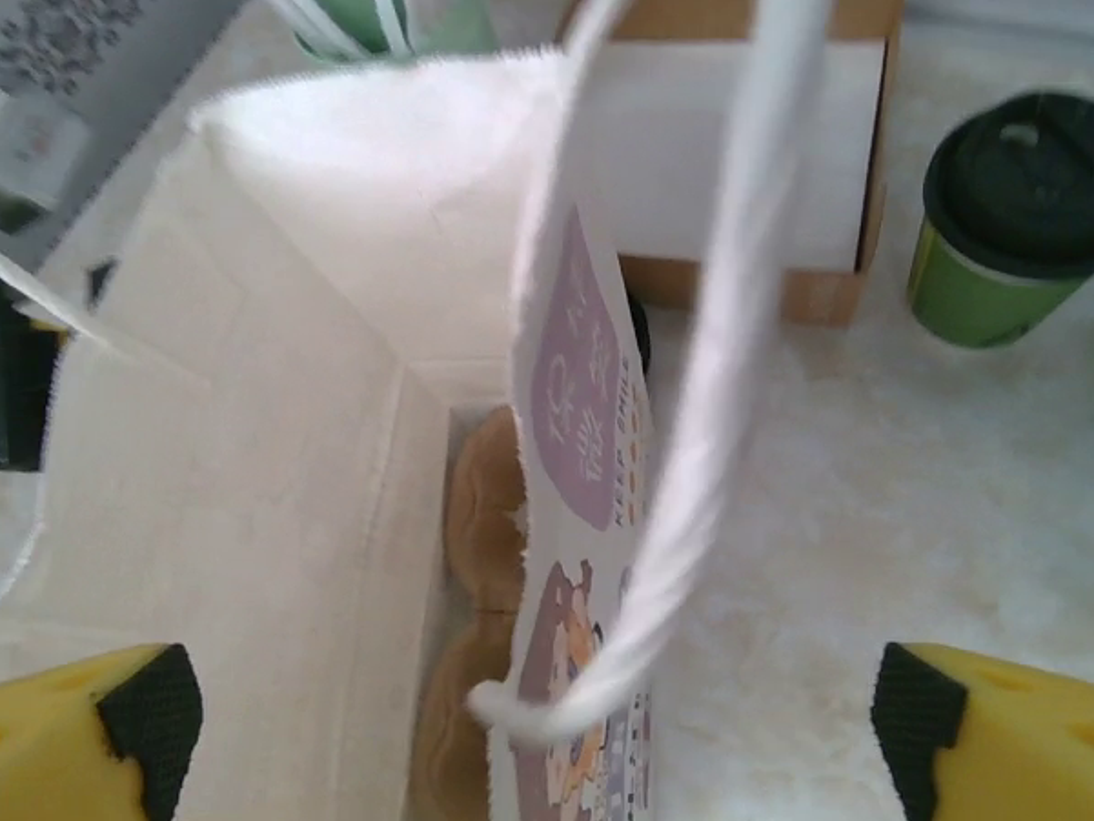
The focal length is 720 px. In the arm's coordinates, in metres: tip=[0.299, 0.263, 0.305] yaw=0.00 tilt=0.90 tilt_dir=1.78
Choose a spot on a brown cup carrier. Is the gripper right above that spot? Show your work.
Brown cup carrier: at (486, 492)
Spot straight below the gripper: (684, 717)
Offset right in the image ≈ -0.092 m
Offset up in the image ≈ 0.113 m
Image right, in the arm's axes = (cos(yaw), sin(yaw)) = (cos(0.00), sin(0.00)) = (1.000, 0.000)
Image up, in the arm's axes = (-sin(yaw), cos(yaw)) = (0.000, 1.000)
Move = offset right * image right + offset up * image up = -0.092 * (1.000, 0.000) + 0.113 * (0.000, 1.000) = (-0.092, 0.113) m
Goal = tip + move = (0.299, 0.263) + (-0.092, 0.113) = (0.207, 0.376) m
Distance to move = sqrt((-0.092)^2 + 0.113^2) = 0.146 m
Lined up (within 0.02 m)? 0.146 >= 0.02, so no
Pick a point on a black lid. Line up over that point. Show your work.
Black lid: at (1020, 179)
Spot straight below the gripper: (684, 717)
Offset right in the image ≈ 0.163 m
Offset up in the image ≈ 0.199 m
Image right, in the arm's axes = (cos(yaw), sin(yaw)) = (cos(0.00), sin(0.00)) = (1.000, 0.000)
Image up, in the arm's axes = (-sin(yaw), cos(yaw)) = (0.000, 1.000)
Move = offset right * image right + offset up * image up = 0.163 * (1.000, 0.000) + 0.199 * (0.000, 1.000) = (0.163, 0.199) m
Goal = tip + move = (0.299, 0.263) + (0.163, 0.199) = (0.462, 0.462) m
Distance to move = sqrt(0.163^2 + 0.199^2) = 0.257 m
Lined up before the move (within 0.02 m)? 0.257 >= 0.02, so no
